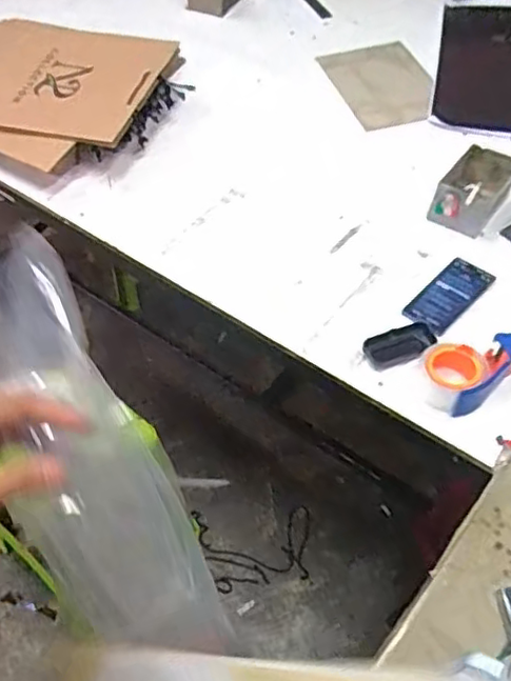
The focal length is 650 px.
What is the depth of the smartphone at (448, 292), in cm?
107.1
